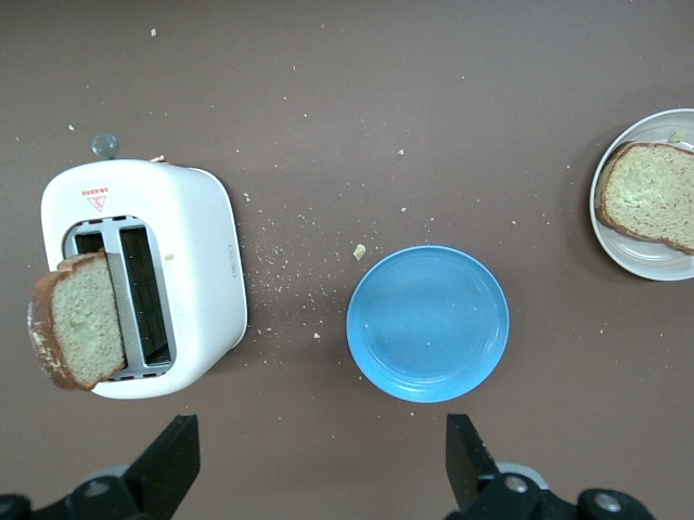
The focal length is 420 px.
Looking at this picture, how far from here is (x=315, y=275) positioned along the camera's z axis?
535 millimetres

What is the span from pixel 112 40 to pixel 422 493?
70.4 centimetres

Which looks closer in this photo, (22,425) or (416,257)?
(416,257)

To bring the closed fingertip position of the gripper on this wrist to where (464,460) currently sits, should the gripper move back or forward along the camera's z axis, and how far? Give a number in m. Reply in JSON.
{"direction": "back", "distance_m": 0.041}

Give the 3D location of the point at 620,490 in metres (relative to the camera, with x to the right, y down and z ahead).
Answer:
(0.364, 0.305, 0.562)

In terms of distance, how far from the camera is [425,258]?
51.5 cm

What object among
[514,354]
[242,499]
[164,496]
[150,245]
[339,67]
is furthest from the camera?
[242,499]

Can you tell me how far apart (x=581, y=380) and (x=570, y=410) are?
4.2cm

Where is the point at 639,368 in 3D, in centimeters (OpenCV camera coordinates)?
(37.3, 13.5, 53.9)

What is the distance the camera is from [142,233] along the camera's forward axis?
1.312ft

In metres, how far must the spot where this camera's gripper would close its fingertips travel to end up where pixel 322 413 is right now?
0.419

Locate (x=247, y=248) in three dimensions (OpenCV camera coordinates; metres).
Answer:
(-0.130, -0.020, 0.532)

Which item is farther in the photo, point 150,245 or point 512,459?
point 512,459

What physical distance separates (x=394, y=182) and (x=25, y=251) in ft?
1.589

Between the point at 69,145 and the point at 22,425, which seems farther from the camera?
the point at 22,425

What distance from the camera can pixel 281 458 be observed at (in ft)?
1.871

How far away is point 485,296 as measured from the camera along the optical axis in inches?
20.42

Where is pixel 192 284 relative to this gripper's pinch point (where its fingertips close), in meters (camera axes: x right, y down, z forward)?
(-0.134, -0.044, 0.218)

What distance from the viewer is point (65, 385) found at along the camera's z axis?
0.325 m

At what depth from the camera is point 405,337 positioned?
537 mm

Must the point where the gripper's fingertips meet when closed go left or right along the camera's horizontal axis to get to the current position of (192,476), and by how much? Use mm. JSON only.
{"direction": "left", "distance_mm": 44}

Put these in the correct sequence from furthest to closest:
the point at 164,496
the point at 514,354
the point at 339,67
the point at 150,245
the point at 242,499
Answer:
1. the point at 242,499
2. the point at 514,354
3. the point at 339,67
4. the point at 150,245
5. the point at 164,496

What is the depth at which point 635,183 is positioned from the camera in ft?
1.597

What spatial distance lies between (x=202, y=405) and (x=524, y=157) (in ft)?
1.719

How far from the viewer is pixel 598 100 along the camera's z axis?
0.497 m

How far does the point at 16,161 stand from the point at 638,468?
2.956 ft

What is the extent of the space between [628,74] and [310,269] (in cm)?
44.6
